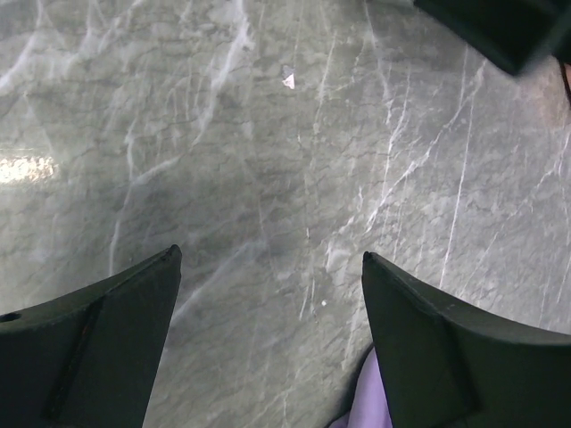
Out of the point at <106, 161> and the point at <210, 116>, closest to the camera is the point at <106, 161>.
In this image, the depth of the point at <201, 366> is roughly 212 mm.
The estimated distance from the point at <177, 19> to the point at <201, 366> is 204 mm.
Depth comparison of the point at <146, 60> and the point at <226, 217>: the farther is the point at <226, 217>.
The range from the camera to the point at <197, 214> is 206 mm.
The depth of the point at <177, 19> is 194 mm.
